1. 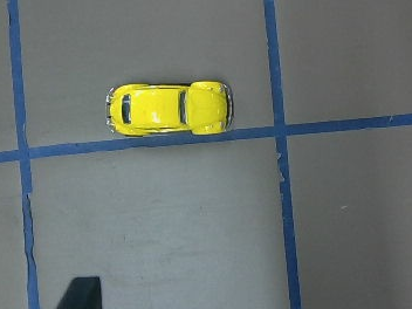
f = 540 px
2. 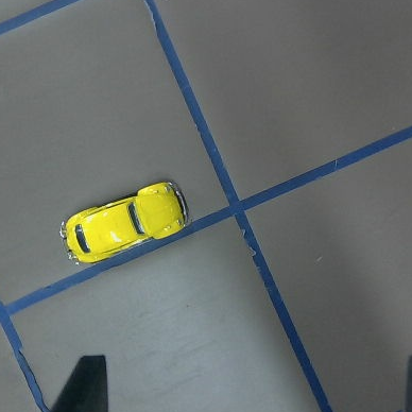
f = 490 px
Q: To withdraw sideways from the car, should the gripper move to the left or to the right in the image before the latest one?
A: right
